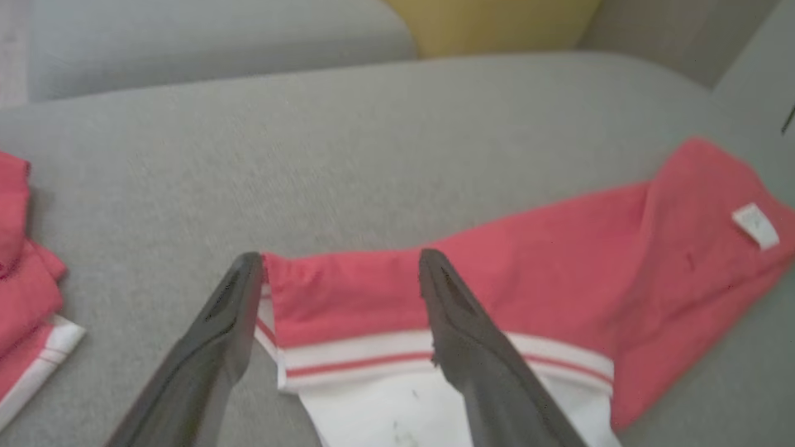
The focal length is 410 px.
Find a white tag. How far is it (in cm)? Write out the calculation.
Position in the image: (751, 220)
Edge pixels: (741, 208), (774, 246)
Size in pixels = sqrt((774 - 741)^2 + (246 - 208)^2) = 50 px
True size ≈ 3.4 cm
Distance from the camera = focal length * true size / size in pixels = 410 * 3.4 / 50 = 27.9 cm
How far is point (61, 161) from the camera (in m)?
0.275
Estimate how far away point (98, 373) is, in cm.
18.0
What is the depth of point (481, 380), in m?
0.071
